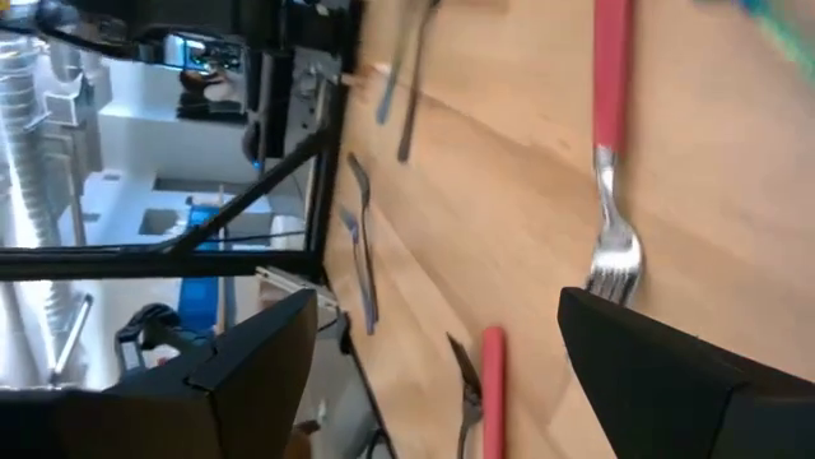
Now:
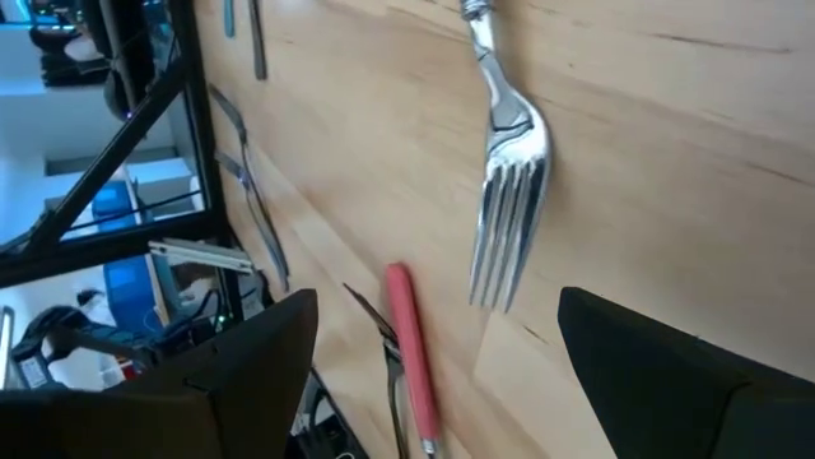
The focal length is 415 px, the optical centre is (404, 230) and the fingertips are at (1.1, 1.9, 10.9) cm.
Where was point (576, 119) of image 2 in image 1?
[668, 252]
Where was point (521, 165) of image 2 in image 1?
[618, 271]
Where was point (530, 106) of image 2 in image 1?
[633, 234]
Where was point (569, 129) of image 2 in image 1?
[661, 257]
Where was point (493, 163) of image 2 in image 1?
[597, 263]
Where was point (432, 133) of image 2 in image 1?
[549, 234]
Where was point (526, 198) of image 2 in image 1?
[619, 294]
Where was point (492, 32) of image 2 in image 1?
[612, 180]
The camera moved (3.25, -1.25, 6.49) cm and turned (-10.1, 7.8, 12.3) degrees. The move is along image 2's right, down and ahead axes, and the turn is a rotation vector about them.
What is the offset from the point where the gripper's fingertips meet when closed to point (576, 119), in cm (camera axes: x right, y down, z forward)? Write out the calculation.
Match in image 1: (668, 252)
Lens distortion: small, but the shift is too small to rely on once the turn is undone
Depth ≈ 11.3 cm
Right of the camera = (x - centre x) × depth / focal length = (576 - 404) × 11.3 / 415 = 4.7 cm
Down from the camera = (y - centre y) × depth / focal length = (119 - 230) × 11.3 / 415 = -3.0 cm
Offset = (right, down, depth) - fingertips = (4.7, -3.0, 11.3) - (1.1, 1.9, 10.9) = (3.6, -4.9, 0.4) cm
Between the fingers? no
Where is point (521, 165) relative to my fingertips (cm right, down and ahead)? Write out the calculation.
Match in image 1: (618, 271)
Lens distortion: small, but the shift is too small to rely on once the turn is undone
Depth ≈ 12.7 cm
Right of the camera = (x - centre x) × depth / focal length = (521 - 404) × 12.7 / 415 = 3.6 cm
Down from the camera = (y - centre y) × depth / focal length = (165 - 230) × 12.7 / 415 = -2.0 cm
Offset = (right, down, depth) - fingertips = (3.6, -2.0, 12.7) - (1.1, 1.9, 10.9) = (2.5, -3.9, 1.8) cm
Between the fingers? no
